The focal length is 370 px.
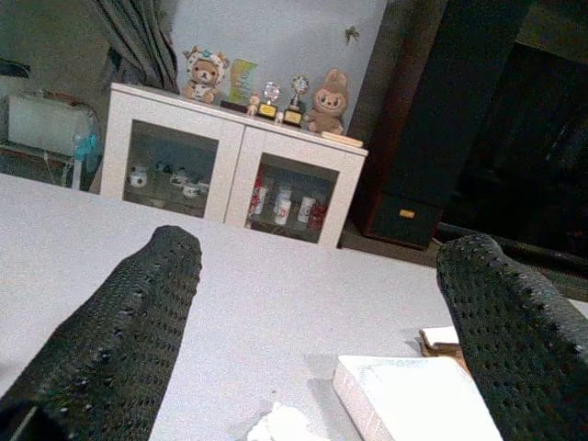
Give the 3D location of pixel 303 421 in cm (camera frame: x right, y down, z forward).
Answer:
(0.9, 16.8, 30.3)

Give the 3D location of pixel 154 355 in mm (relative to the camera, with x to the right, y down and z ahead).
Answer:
(-27, 27, 72)

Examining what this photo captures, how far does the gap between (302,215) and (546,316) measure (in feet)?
3.742

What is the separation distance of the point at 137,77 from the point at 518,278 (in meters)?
1.374

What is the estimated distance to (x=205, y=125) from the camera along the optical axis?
99.8cm

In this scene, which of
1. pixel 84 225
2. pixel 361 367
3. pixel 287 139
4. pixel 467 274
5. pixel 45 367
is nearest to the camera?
pixel 45 367

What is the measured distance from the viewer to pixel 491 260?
0.085 meters

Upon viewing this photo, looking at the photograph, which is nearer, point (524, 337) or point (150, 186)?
point (524, 337)

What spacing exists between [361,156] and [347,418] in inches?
33.29

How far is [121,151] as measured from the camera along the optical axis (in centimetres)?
99.1

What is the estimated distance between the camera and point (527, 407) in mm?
69

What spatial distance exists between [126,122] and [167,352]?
101.9 cm

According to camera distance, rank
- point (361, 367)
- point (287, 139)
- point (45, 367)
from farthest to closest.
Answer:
1. point (287, 139)
2. point (361, 367)
3. point (45, 367)

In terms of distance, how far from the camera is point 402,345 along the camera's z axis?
1.528 ft

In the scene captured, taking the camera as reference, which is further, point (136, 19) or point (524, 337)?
point (136, 19)

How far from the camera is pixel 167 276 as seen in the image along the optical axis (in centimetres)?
7.8

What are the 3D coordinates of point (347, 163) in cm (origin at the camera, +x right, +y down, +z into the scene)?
(16.0, -15.5, 108.2)

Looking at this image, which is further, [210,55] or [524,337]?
[210,55]

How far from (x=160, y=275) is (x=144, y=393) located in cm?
2.2

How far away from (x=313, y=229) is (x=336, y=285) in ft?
1.988

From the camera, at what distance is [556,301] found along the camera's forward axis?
0.068 m

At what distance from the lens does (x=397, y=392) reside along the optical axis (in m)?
0.320

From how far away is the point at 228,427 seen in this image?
28.6 cm
